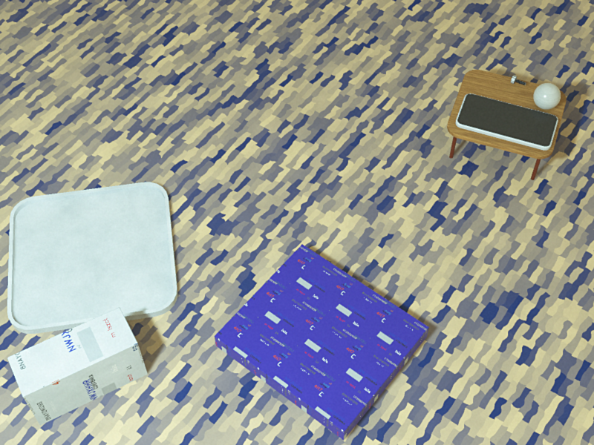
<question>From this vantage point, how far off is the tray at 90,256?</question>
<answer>Roughly 1.42 m</answer>
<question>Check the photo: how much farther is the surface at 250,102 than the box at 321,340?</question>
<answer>Roughly 0.31 m</answer>
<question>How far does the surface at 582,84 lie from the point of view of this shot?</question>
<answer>Roughly 1.63 m</answer>
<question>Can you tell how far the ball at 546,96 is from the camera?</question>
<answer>Roughly 1.46 m</answer>
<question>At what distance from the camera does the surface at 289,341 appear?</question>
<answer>Roughly 1.30 m</answer>
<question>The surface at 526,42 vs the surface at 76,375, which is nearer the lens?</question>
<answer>The surface at 76,375</answer>
